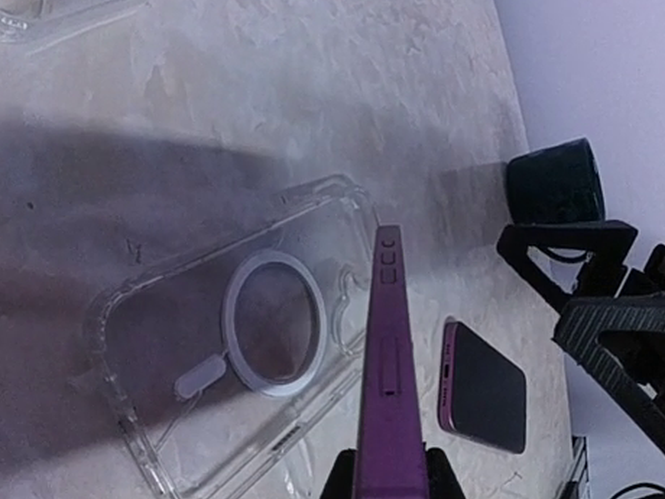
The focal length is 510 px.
closer to camera (the surface at (551,245) vs the surface at (13,342)) - The surface at (13,342).
camera range to the surface at (339,129) - 0.25 m.
the surface at (236,376)/the surface at (13,355) closer to camera - The surface at (13,355).
depth of the surface at (87,29) - 0.14 m.
estimated 3D distance, the surface at (13,342) to the surface at (482,164) - 0.39 m.
measured depth of the surface at (482,164) - 0.43 m.
